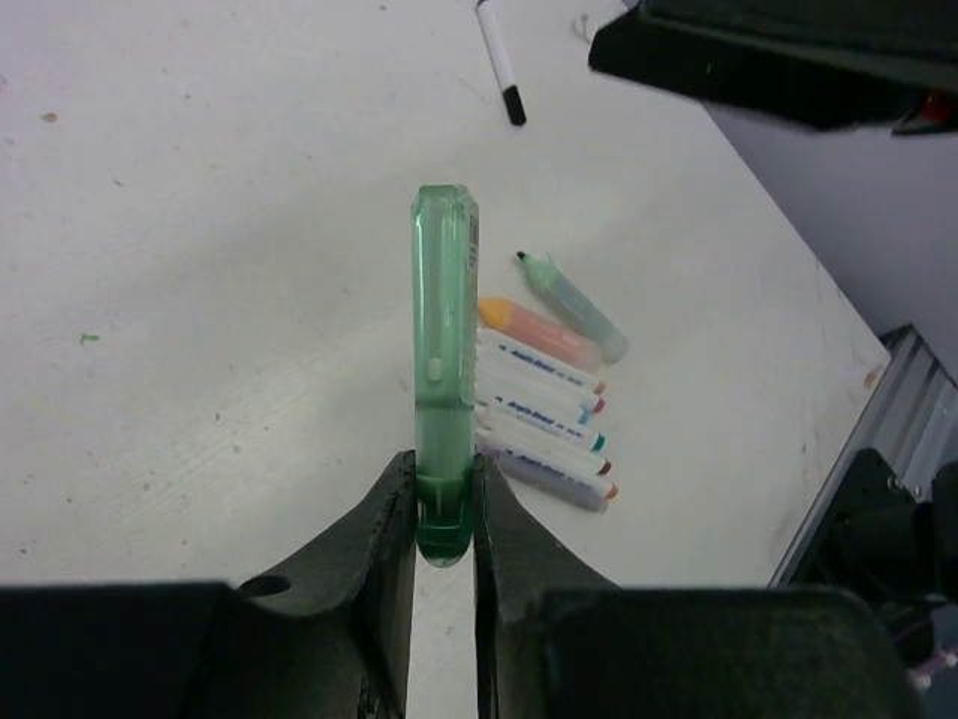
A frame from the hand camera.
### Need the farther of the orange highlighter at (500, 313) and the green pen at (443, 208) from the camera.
The orange highlighter, it's more distant.

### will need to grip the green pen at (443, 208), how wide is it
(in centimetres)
About 1.3 centimetres, judging by the image.

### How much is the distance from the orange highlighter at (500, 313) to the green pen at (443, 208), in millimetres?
Just about 252 millimetres.

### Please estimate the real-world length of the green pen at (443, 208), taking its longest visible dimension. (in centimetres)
Somewhere around 8.3 centimetres.

